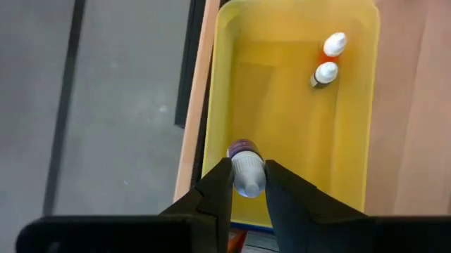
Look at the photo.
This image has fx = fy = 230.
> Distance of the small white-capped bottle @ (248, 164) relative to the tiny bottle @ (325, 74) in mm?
138
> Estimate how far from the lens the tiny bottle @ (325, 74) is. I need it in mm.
201
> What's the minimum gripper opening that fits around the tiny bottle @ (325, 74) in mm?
18
